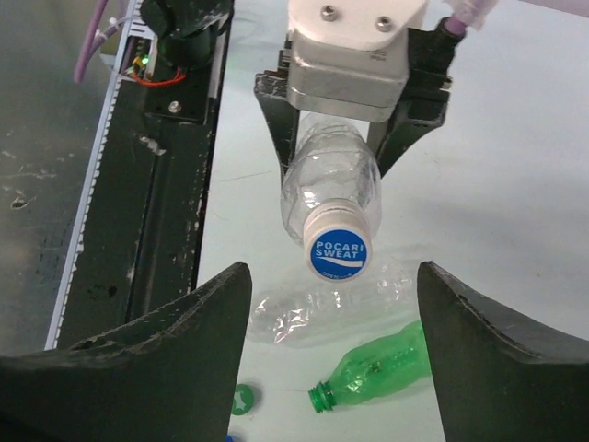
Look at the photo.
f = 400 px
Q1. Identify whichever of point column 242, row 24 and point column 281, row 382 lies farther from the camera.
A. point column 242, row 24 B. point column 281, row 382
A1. A.

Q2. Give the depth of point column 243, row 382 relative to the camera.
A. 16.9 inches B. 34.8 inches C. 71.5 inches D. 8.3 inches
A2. A.

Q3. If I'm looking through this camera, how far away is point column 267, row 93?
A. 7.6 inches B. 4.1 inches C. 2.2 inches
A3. A.

